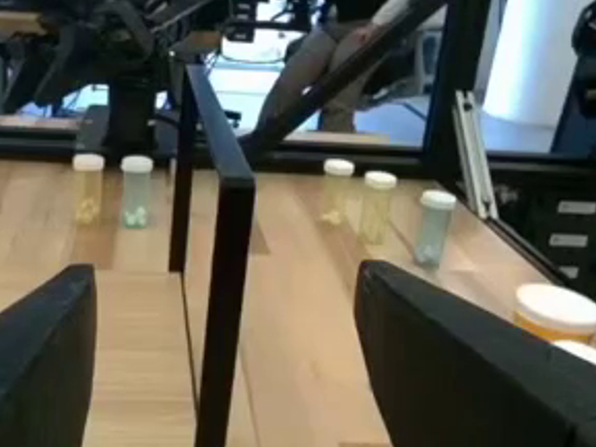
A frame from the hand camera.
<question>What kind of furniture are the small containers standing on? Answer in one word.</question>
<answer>Table</answer>
<question>Depth check: is point x=285, y=359 in front of point x=172, y=71 from the camera's point of view? (Y/N)</question>
<answer>Y</answer>
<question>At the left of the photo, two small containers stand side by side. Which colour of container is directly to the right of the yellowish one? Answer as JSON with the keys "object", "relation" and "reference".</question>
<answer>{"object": "bluish-green container", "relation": "right of", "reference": "yellowish container"}</answer>
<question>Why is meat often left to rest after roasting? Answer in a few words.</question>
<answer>To keep it juicy</answer>
<question>farther from camera: point x=549, y=427 or point x=512, y=60?</question>
<answer>point x=512, y=60</answer>
<question>How far into the scene is point x=572, y=180, counting from the camera (centimetres)? Just the number.</question>
<answer>85.9</answer>
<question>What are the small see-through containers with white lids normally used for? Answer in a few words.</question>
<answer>Holding pills</answer>
<question>What distance is the bottle cap at x=561, y=305 from the camera at (centimetres)? Just the number.</question>
<answer>41.9</answer>
